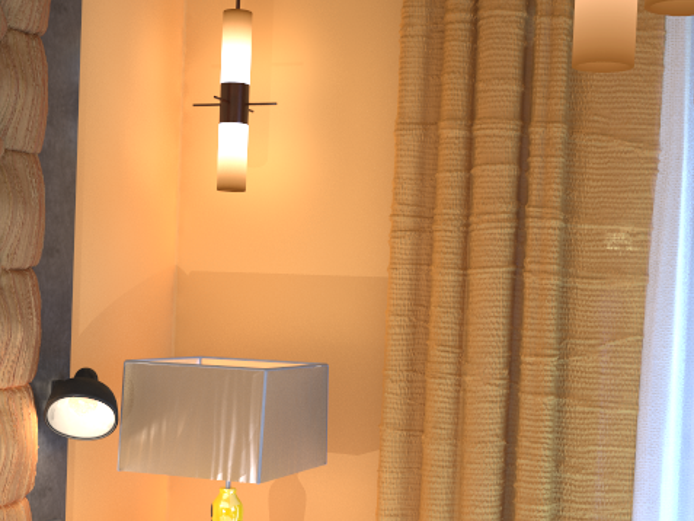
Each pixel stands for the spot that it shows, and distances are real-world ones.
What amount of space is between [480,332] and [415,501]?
544mm

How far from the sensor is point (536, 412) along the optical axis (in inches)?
139

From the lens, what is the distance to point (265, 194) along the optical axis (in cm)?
408

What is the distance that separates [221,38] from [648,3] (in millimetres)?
2805

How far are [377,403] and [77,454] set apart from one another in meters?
0.91

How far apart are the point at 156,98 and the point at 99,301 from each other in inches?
27.7

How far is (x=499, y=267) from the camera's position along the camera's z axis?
359 centimetres

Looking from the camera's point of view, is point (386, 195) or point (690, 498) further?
point (386, 195)

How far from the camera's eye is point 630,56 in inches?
71.7

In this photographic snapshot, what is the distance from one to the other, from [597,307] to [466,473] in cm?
59

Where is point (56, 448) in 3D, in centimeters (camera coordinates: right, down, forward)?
(-78, 50, 341)

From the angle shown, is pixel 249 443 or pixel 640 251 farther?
pixel 640 251

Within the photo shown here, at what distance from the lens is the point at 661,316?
349 cm

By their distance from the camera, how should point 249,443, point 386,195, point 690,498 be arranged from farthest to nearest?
1. point 386,195
2. point 690,498
3. point 249,443

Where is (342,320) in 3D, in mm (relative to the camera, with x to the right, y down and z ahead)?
(-14, 187, 3969)

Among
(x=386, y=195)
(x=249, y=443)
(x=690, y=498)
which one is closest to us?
(x=249, y=443)

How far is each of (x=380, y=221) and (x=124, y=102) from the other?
0.84 meters

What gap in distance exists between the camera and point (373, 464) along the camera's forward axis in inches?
154

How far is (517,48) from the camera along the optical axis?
3.62m

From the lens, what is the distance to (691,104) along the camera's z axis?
356 cm

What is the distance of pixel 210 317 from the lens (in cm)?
412

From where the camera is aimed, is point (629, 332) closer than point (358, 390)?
Yes

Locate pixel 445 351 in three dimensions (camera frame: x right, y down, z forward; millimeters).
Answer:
(278, 257, 3626)
